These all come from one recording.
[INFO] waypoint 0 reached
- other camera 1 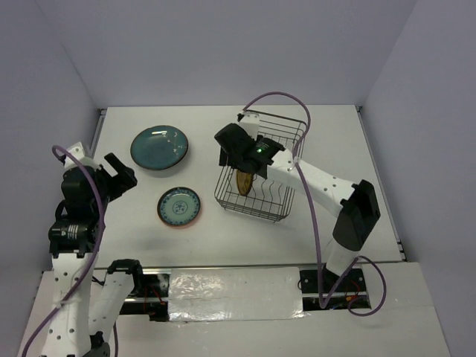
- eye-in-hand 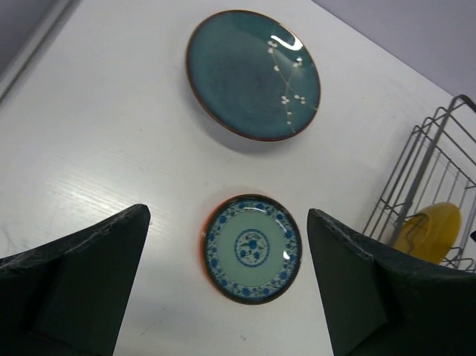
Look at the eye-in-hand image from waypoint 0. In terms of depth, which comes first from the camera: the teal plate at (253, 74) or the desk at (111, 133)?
desk

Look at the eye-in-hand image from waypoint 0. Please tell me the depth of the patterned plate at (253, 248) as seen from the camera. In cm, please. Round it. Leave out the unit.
42

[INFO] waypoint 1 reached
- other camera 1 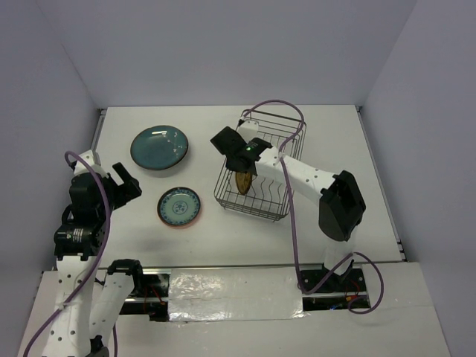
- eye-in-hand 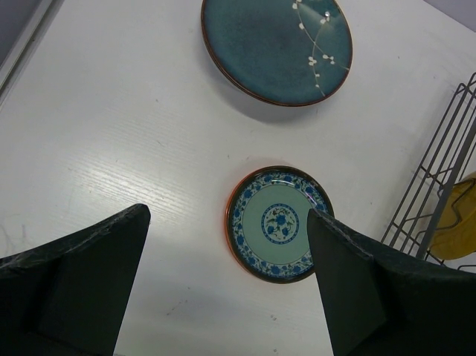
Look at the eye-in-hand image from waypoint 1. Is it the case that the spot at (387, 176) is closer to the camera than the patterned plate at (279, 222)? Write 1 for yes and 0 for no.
0

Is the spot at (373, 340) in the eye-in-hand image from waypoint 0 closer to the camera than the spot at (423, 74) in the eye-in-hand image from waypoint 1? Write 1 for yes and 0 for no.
1

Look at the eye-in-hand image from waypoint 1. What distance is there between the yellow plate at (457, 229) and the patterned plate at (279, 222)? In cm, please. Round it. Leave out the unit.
22

